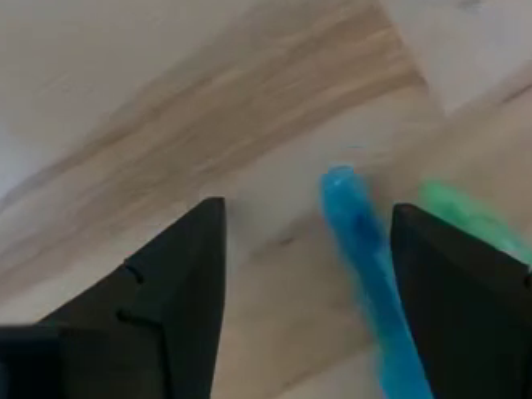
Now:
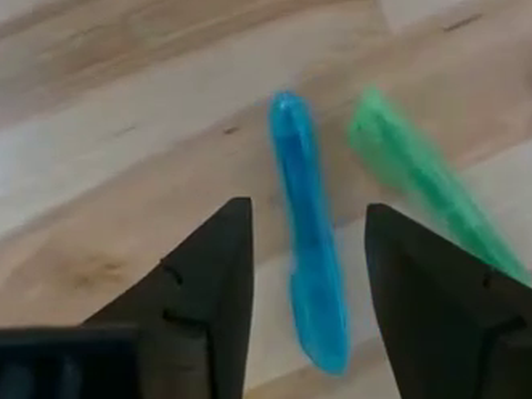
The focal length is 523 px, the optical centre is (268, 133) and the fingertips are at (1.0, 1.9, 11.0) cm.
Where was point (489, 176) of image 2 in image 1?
out of view
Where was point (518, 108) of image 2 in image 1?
out of view
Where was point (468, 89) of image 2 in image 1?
out of view
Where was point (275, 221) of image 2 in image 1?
[354, 318]
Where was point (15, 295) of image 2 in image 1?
out of view
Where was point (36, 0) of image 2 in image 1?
[69, 144]
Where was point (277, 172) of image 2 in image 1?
[345, 264]
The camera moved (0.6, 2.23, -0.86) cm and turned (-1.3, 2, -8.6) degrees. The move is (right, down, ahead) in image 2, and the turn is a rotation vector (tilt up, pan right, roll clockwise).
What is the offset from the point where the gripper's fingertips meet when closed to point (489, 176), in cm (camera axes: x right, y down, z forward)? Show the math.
Match in image 1: out of view, so can't triangulate
Estimated depth ~ 14.2 cm
Right of the camera = (x - centre x) * depth / focal length = (489 - 268) * 14.2 / 523 = 6.0 cm
Down from the camera = (y - centre y) * depth / focal length = (176 - 133) * 14.2 / 523 = 1.2 cm
Offset = (right, down, depth) - fingertips = (6.0, 1.2, 14.2) - (1.0, 1.9, 11.0) = (5.0, -0.7, 3.2) cm
Would closing now pinch that exact spot? no
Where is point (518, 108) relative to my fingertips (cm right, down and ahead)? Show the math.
Match in image 1: out of view, so can't triangulate
Estimated depth ~ 13.4 cm
Right of the camera = (x - centre x) * depth / focal length = (518 - 268) * 13.4 / 523 = 6.4 cm
Down from the camera = (y - centre y) * depth / focal length = (108 - 133) * 13.4 / 523 = -0.6 cm
Offset = (right, down, depth) - fingertips = (6.4, -0.6, 13.4) - (1.0, 1.9, 11.0) = (5.4, -2.5, 2.4) cm
Would closing now pinch that exact spot? no
